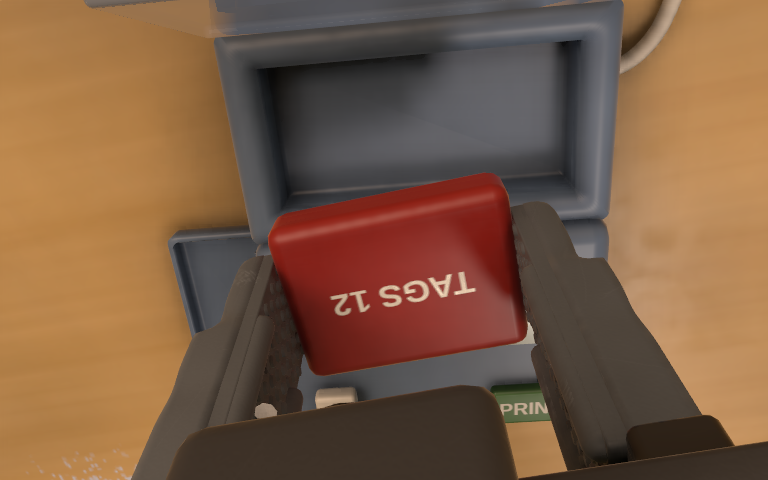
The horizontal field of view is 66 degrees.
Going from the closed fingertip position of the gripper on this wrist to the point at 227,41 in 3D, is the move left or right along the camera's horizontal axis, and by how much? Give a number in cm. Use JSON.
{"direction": "left", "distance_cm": 5.4}

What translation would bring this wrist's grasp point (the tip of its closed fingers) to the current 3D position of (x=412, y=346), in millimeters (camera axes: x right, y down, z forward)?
(3, 19, -4)

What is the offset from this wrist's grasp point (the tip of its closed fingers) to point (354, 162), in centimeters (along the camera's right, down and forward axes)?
(-1.6, -3.8, 6.7)

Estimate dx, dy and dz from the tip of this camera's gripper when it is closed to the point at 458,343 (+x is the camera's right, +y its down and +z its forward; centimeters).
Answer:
(1.5, 1.8, -0.4)

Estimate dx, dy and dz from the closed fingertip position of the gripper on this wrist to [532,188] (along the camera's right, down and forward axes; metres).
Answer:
(0.049, -0.028, 0.057)

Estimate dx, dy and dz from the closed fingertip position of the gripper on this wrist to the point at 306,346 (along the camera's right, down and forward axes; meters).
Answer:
(-0.025, 0.019, -0.002)

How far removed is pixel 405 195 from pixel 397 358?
0.04 m

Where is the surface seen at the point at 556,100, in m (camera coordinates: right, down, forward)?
(0.062, -0.050, 0.214)

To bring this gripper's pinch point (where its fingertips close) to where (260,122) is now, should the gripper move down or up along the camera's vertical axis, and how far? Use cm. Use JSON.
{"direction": "up", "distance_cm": 4.9}

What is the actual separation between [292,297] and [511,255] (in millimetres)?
55

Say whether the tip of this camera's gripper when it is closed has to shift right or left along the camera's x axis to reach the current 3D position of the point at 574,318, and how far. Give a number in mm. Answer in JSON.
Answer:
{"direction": "right", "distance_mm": 30}

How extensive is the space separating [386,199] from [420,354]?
0.138 ft

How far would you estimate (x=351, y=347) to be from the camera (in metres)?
0.15

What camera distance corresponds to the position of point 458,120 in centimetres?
21.8

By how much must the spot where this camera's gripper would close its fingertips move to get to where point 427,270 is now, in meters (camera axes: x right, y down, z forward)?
(0.006, -0.002, -0.013)

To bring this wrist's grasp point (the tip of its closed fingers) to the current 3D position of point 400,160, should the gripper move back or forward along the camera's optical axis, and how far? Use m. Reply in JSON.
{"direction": "forward", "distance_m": 0.067}

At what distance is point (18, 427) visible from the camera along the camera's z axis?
0.30 m

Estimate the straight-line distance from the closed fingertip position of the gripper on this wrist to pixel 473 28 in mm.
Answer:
82

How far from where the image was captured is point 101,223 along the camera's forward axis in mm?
257

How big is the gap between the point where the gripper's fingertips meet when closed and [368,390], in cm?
9.3
